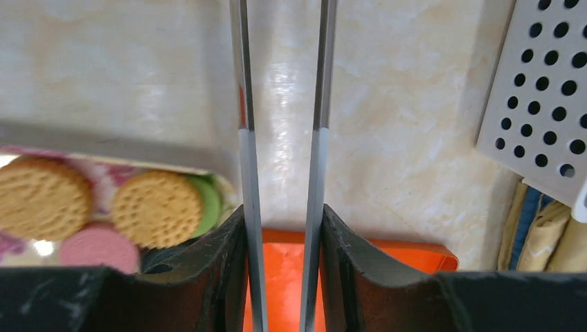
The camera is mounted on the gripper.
Question: need width of the orange cookie at x=158, y=209
Answer: 1.9 in

